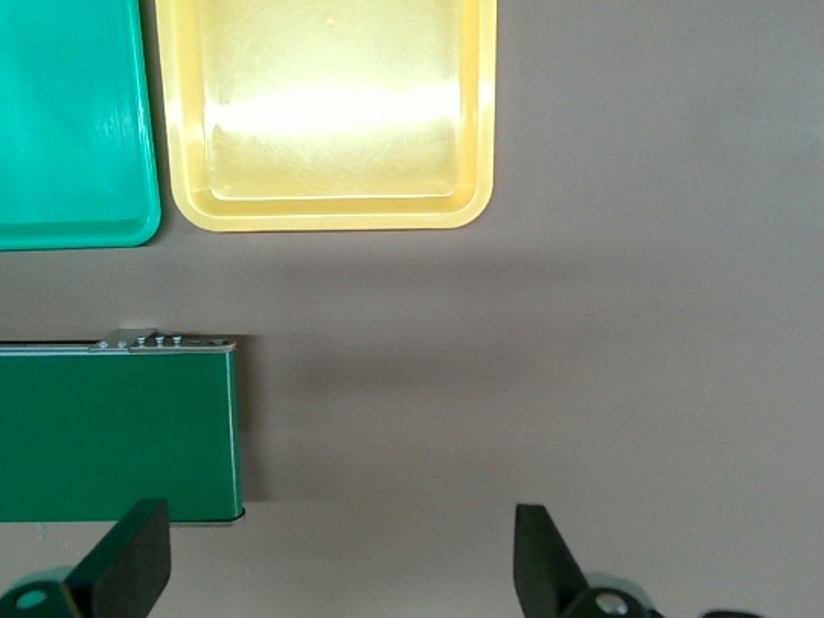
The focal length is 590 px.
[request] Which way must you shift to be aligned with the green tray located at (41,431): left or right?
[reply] left
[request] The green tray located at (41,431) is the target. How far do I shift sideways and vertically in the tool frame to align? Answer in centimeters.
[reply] 26.8 centimeters to the left / 8.1 centimeters down
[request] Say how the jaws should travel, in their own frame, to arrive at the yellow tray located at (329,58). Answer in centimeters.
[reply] 3.3 centimeters to the left / 22.4 centimeters up / 35.1 centimeters forward
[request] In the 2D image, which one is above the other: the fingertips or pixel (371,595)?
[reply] the fingertips
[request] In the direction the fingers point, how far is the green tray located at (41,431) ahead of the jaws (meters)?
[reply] 0.310 meters
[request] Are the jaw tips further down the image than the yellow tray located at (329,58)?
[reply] yes
